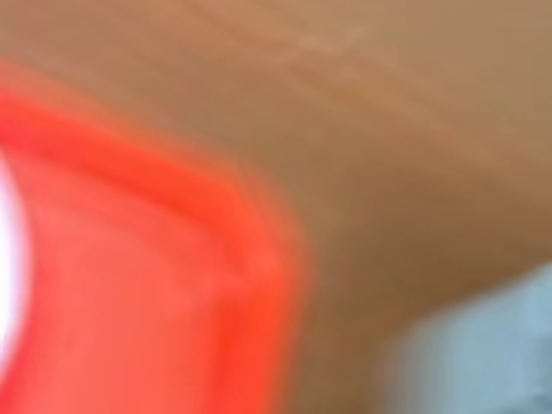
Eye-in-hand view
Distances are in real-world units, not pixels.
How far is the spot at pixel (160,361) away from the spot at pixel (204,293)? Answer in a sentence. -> It's about 37 millimeters.
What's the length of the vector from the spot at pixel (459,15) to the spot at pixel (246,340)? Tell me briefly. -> Estimated: 193 millimeters.
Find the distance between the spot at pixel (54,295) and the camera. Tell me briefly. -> 310 millimeters or so.
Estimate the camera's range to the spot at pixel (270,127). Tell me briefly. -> Close to 402 millimeters.
